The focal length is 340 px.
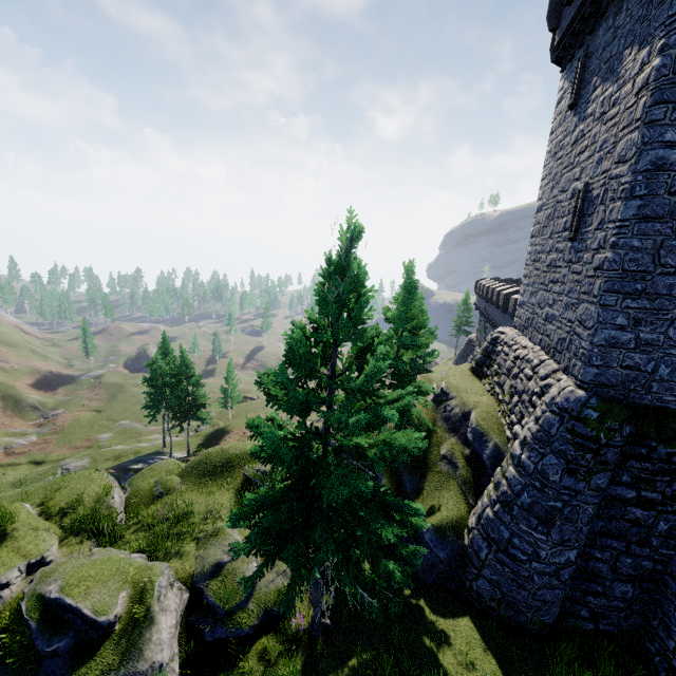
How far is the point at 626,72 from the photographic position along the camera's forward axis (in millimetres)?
10422

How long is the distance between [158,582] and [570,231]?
731 inches

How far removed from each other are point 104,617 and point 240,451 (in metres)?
10.4

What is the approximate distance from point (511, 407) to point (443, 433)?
12.7 ft

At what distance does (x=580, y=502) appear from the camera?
1034 centimetres

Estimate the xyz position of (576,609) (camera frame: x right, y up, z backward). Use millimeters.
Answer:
(7922, -9046, -11242)

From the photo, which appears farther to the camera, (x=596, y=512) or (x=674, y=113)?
(x=596, y=512)

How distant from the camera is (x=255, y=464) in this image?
1720cm

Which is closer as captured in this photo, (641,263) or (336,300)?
(336,300)

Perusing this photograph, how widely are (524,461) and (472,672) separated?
20.2ft

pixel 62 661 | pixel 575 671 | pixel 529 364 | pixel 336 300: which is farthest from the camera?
pixel 529 364

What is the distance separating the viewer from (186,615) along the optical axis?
10.9 m

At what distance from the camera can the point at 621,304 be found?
10.0 m

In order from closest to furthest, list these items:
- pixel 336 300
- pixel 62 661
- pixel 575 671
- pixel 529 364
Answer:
pixel 336 300, pixel 62 661, pixel 575 671, pixel 529 364

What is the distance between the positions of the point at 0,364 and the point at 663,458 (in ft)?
318

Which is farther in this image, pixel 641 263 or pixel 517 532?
pixel 517 532

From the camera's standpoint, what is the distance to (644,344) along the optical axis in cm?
1010

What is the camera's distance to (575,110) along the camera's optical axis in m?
14.3

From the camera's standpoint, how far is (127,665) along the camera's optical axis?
27.8 ft

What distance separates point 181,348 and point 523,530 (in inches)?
1428

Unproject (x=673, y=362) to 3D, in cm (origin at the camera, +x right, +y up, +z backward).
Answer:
(995, -74, -1002)

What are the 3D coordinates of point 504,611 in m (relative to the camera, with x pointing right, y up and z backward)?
(5.39, -8.84, -10.95)

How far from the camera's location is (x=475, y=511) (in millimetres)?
12797
